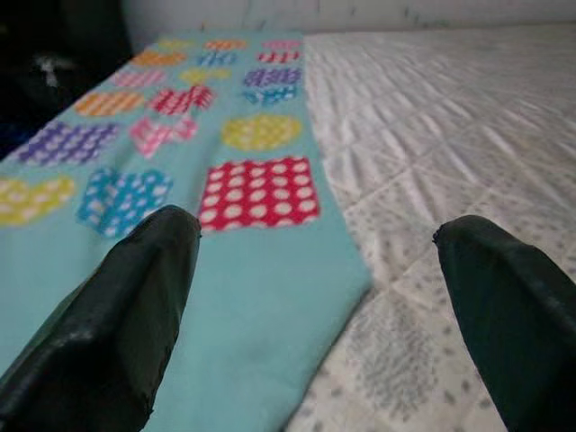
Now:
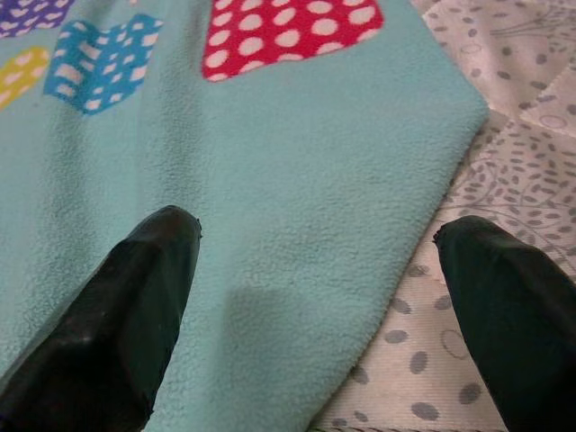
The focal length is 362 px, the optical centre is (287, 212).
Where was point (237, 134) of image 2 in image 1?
[218, 272]
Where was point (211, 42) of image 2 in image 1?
[205, 203]
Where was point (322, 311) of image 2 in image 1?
[264, 391]
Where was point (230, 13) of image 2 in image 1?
[220, 185]
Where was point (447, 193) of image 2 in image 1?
[345, 326]
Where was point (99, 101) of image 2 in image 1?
[115, 230]
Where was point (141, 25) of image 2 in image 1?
[154, 178]
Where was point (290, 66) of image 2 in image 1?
[258, 230]
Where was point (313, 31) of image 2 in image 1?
[276, 209]
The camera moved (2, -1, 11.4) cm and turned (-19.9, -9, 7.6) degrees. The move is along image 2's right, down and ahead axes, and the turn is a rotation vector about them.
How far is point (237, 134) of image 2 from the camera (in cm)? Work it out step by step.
Match in image 1: (218, 272)
Lens distortion: small
Without the rotation = (218, 272) rotated by (19.9, 9, -7.6) degrees = (276, 150)
Disparity in x = 276 - 237 = 39 px
Pixels from centre = 276 - 287 = -11 px
Depth = (focal length * move right - pixels from centre * move ahead) / disparity = (362 * 2 - (-11) * 11.4) / 39 = (724 - (-125.4)) / 39 = 849.4 / 39 = 21.8 cm
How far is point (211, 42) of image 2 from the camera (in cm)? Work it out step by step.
Match in image 1: (205, 203)
Lens distortion: small
Without the rotation = (205, 203) rotated by (19.9, 9, -7.6) degrees = (251, 81)
Disparity in x = 251 - 211 = 40 px
Pixels from centre = 251 - 287 = -36 px
Depth = (focal length * move right - pixels from centre * move ahead) / disparity = (362 * 2 - (-36) * 11.4) / 40 = (724 - (-410.4)) / 40 = 1134.4 / 40 = 28.4 cm
